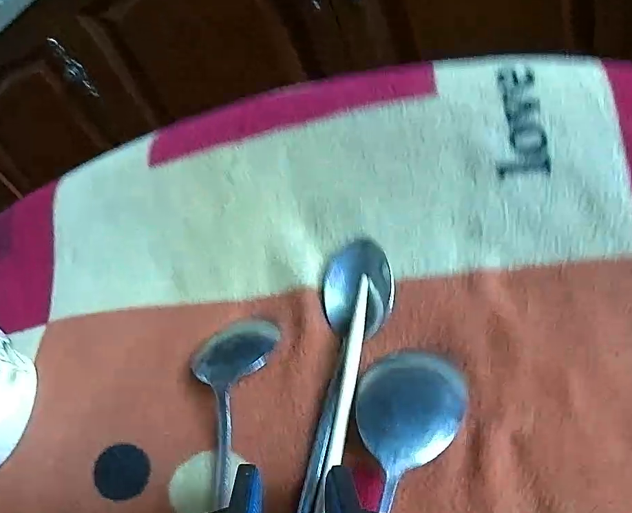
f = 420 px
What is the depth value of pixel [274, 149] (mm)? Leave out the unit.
208
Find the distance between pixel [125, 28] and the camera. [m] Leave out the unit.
0.545
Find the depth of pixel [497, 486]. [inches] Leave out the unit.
4.3
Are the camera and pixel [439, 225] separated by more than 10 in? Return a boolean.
False
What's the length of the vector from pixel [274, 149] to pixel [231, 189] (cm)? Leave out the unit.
3.0
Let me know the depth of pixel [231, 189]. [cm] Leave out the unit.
21.4
